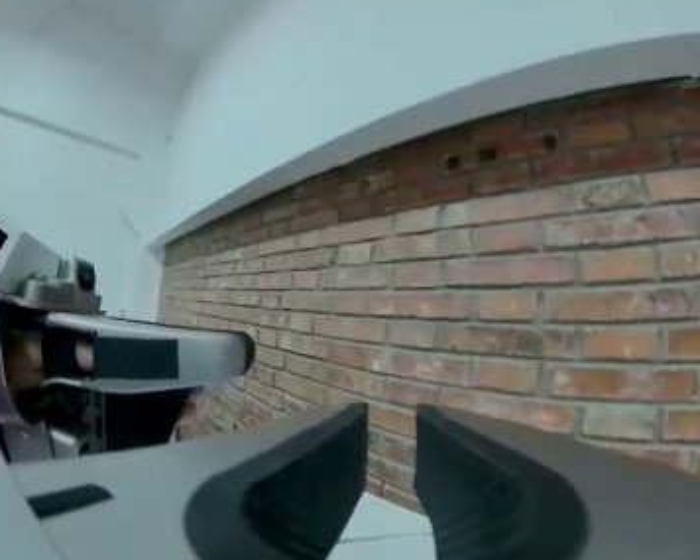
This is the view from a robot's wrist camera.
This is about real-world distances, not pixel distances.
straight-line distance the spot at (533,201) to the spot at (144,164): 2.75 metres
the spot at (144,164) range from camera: 2.13 metres
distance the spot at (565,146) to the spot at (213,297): 1.40 metres
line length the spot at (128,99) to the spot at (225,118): 1.71 metres
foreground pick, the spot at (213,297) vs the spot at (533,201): The spot at (533,201)
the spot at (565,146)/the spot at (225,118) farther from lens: The spot at (225,118)
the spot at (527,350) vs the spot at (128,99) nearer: The spot at (527,350)
